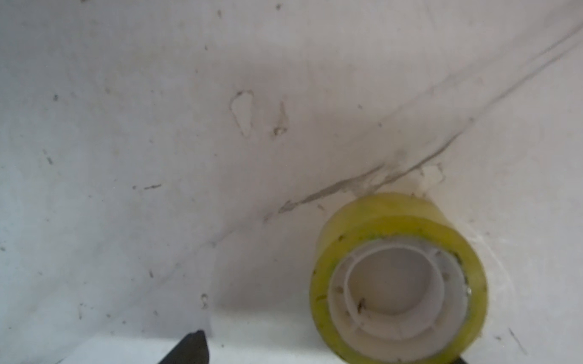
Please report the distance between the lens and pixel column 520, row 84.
Roughly 6.9 cm from the viewpoint.
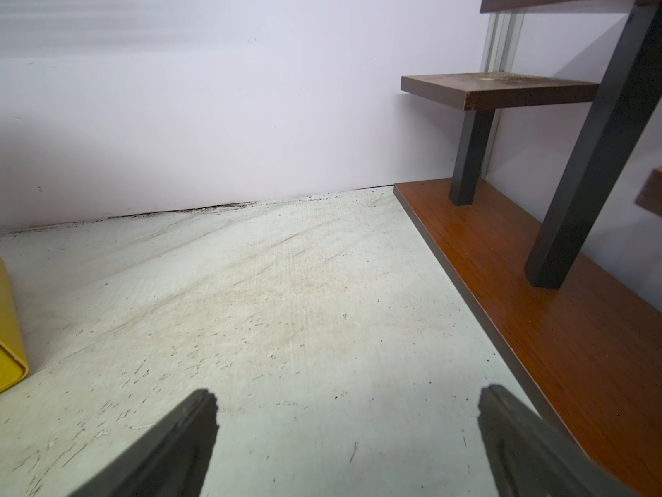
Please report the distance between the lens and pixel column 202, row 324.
Roughly 27.4 cm from the viewpoint.
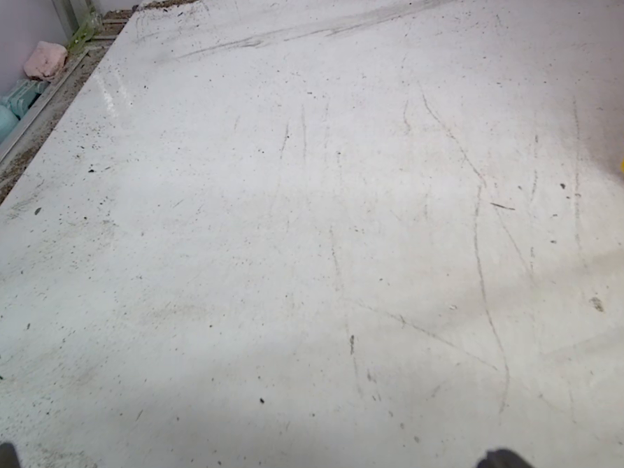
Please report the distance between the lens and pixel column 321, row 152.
Roughly 26.7 cm from the viewpoint.
